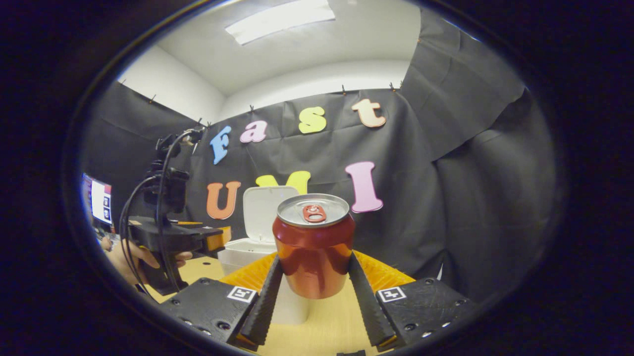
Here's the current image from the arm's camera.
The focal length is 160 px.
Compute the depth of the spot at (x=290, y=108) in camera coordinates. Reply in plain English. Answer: The spot at (x=290, y=108) appears at a camera distance of 1096 millimeters.
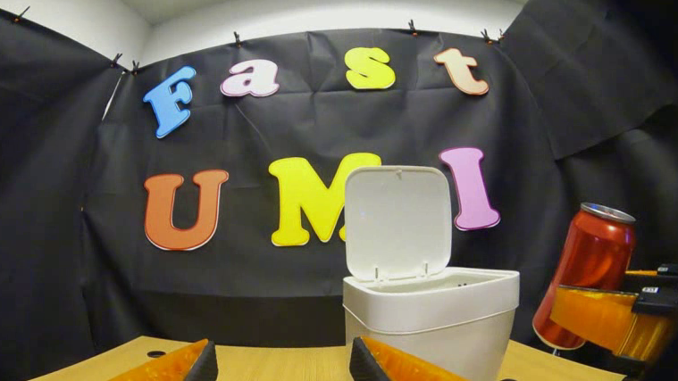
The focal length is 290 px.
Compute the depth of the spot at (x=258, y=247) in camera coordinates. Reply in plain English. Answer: The spot at (x=258, y=247) appears at a camera distance of 716 millimeters.
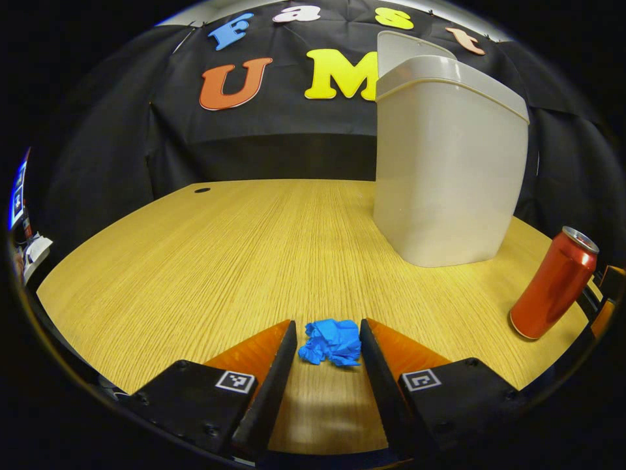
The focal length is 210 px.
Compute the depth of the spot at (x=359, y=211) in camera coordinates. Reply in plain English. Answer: The spot at (x=359, y=211) appears at a camera distance of 382 millimeters.
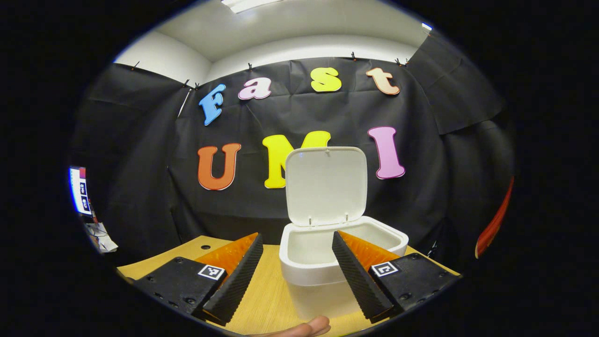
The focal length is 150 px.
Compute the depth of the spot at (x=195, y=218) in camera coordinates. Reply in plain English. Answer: The spot at (x=195, y=218) appears at a camera distance of 680 millimeters.
